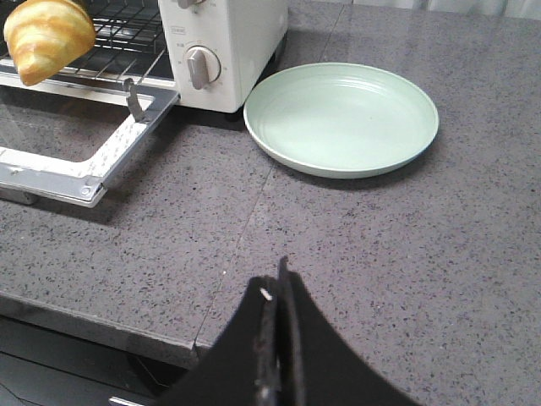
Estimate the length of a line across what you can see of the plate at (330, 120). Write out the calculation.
Physical span ≈ 19.0 cm
Edges: (245, 120), (438, 120)
Apparent span = 438 − 245 = 193 px
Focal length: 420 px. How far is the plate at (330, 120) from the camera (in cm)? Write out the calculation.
Depth = focal length × physical span / apparent span = 420 × 19.0 / 193 = 41.3 cm
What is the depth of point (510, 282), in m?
0.308
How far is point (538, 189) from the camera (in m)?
0.377
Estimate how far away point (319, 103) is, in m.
0.476
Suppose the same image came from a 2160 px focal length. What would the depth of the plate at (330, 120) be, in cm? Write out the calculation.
Depth = focal length × physical span / apparent span = 2160 × 19.0 / 193 = 212.6 cm
